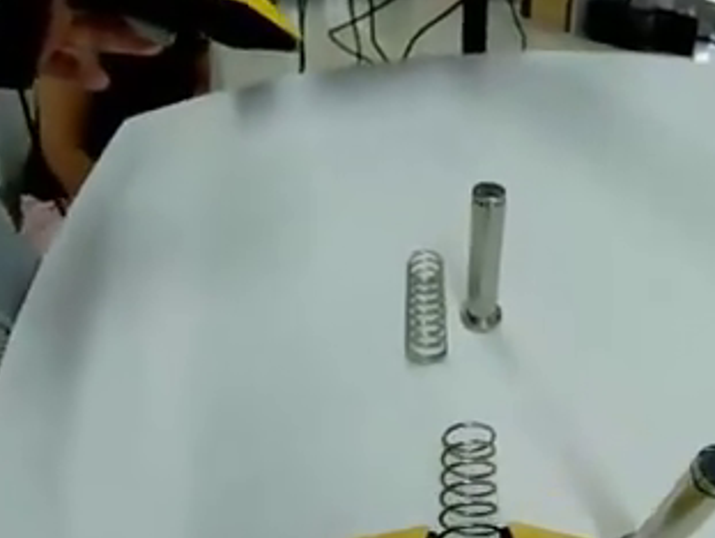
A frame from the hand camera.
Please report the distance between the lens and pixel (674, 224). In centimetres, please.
Somewhere near 22.7 centimetres.
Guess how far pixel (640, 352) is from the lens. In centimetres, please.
Maybe 16.0 centimetres.
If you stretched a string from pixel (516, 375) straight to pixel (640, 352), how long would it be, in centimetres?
Around 5.2 centimetres.
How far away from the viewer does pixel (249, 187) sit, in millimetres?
307 millimetres from the camera.
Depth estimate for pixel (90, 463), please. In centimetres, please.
I'd say 15.3 centimetres.
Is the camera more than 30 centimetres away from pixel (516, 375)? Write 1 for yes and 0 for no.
0
